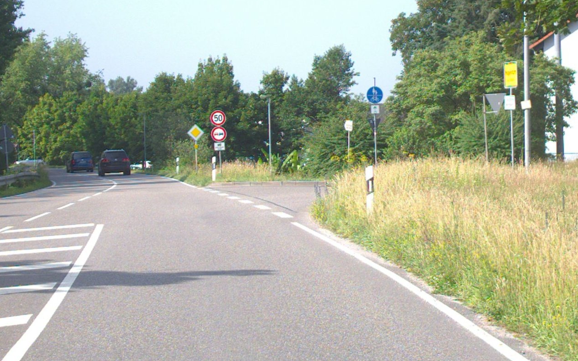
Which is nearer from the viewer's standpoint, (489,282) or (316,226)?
(489,282)

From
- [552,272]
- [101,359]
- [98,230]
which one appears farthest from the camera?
[98,230]

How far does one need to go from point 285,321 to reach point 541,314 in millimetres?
2007

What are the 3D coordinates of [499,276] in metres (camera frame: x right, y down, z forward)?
(1.84, 0.84, 13.76)

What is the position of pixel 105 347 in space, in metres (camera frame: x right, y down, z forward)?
(-1.25, 1.14, 10.71)

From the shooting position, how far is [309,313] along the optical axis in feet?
41.7

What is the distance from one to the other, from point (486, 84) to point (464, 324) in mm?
50656

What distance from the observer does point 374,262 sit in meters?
17.8

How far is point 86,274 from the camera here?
16192mm

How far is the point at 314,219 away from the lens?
26288 millimetres

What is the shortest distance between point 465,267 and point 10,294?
14.8ft

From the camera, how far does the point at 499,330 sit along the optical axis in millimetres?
11694

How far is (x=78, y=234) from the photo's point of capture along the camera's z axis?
22.4 meters

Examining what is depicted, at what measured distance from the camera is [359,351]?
10.5m

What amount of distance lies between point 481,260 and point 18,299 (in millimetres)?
4505

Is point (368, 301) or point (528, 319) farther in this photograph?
point (368, 301)

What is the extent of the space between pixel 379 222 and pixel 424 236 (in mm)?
3155

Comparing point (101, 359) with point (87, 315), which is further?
point (87, 315)

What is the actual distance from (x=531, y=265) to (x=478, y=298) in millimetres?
596

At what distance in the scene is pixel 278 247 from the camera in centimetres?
2007

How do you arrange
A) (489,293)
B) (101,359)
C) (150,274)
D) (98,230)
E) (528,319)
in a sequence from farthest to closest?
(98,230)
(150,274)
(489,293)
(528,319)
(101,359)

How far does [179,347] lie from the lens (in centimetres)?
1064

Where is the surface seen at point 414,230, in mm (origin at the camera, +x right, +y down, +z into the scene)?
(1626, 644, 20250)
